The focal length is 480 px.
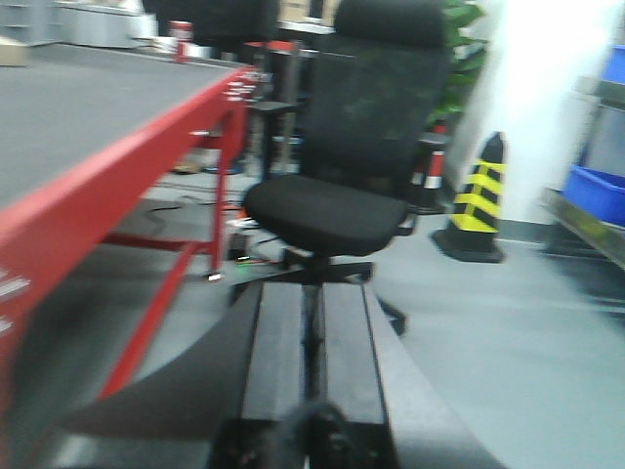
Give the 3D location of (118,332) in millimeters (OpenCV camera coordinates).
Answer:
(-564, 372, 1503)

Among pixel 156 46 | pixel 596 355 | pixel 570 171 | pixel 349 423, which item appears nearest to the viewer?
pixel 349 423

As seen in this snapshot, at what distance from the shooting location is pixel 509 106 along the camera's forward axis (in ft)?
8.181

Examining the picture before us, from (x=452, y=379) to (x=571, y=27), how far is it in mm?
1807

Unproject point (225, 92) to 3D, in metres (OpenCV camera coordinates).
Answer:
(-0.210, -0.338, 1.348)

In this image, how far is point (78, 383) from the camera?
128.8cm

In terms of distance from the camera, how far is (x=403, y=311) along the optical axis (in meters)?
1.863

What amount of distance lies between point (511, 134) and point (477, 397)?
1564 mm

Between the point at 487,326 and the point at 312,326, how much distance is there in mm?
1897

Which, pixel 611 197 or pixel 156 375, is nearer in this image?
pixel 156 375

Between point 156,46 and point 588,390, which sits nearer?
point 588,390

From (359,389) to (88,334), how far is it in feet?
5.204

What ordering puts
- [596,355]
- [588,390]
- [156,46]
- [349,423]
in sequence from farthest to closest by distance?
[156,46], [596,355], [588,390], [349,423]

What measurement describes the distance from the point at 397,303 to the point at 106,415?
1.913 metres

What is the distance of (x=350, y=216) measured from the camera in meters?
1.425

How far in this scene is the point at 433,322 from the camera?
1.792m

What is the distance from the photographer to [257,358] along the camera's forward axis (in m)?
0.088

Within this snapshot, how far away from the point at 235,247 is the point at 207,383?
201.2cm

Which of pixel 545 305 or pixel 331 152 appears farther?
pixel 545 305

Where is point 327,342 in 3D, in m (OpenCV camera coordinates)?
(0.005, 0.025, 0.094)

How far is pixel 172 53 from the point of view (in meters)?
1.925

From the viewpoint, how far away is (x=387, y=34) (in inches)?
66.39

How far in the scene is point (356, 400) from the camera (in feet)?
0.259
